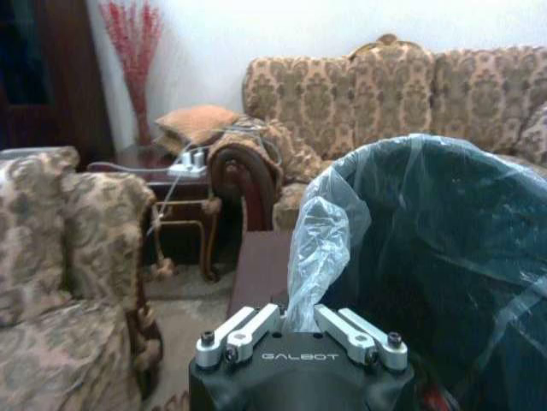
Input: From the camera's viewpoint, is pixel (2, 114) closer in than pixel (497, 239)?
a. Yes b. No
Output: b
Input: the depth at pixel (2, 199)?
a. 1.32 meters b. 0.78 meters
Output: b
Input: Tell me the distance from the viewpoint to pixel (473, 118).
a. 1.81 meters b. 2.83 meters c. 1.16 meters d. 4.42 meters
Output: a
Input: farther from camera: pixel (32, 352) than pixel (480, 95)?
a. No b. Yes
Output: a
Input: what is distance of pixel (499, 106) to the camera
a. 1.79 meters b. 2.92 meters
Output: a
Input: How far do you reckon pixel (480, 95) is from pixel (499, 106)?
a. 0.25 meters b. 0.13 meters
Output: b
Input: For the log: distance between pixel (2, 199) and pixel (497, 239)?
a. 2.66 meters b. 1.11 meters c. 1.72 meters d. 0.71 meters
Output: b
